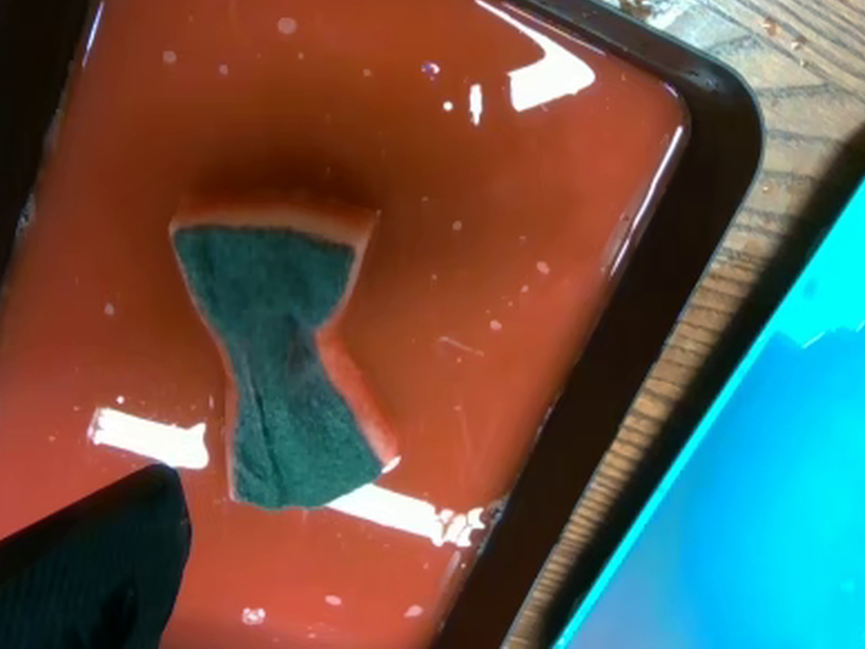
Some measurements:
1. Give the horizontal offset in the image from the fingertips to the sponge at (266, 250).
left by 2.8 in
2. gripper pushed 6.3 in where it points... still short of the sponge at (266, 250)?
no
